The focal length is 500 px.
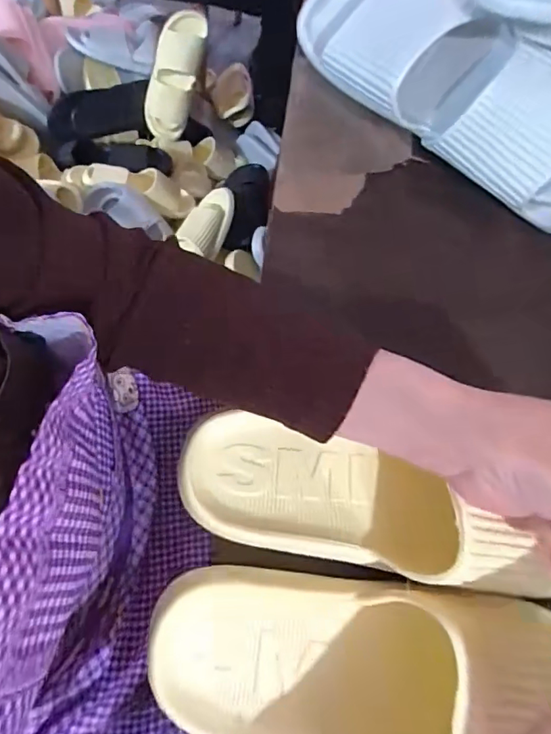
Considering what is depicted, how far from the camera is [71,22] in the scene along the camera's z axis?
985 mm

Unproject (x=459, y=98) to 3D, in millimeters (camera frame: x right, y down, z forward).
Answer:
(151, -230, 404)

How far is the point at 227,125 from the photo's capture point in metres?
1.207

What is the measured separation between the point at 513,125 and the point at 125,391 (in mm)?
425

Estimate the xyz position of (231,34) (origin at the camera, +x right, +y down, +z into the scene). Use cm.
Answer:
(-13.3, -100.3, 130.4)

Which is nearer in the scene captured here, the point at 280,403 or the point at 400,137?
the point at 280,403

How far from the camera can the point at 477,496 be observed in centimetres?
28.1

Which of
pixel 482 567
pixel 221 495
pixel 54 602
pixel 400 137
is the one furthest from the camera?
pixel 400 137

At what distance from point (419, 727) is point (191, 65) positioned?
1120mm

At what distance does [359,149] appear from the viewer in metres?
0.427

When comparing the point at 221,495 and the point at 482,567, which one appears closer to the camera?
the point at 482,567

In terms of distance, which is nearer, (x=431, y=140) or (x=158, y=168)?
(x=431, y=140)

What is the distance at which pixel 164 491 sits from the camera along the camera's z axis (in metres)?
0.510

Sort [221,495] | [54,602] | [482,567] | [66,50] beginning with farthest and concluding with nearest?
1. [66,50]
2. [221,495]
3. [482,567]
4. [54,602]

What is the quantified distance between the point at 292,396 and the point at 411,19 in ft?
1.043

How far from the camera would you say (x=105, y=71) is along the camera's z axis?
1009mm

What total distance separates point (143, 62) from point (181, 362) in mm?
1067

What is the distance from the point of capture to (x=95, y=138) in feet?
3.445

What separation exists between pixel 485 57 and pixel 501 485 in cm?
33.7

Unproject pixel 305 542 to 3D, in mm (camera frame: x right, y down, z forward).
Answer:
(12, 100, 340)

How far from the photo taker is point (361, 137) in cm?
43.3

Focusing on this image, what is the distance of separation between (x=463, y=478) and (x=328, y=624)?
4.92 inches

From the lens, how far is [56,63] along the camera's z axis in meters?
0.974
